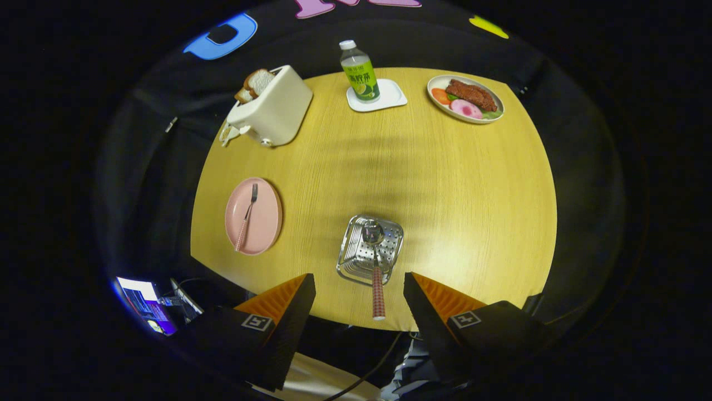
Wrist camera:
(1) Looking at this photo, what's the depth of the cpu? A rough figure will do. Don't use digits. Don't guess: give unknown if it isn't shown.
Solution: unknown
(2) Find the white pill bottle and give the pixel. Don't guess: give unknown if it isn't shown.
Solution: unknown
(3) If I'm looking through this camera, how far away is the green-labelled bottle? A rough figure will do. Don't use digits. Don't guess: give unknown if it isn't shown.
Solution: twenty-seven centimetres
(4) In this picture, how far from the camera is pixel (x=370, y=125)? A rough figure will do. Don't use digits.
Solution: thirty-eight centimetres
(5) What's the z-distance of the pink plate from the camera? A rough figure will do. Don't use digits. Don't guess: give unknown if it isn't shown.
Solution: thirty-nine centimetres
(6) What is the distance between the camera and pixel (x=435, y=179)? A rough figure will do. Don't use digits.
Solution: thirty-two centimetres
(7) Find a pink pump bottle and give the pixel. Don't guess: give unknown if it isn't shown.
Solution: unknown
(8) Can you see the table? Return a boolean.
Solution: true
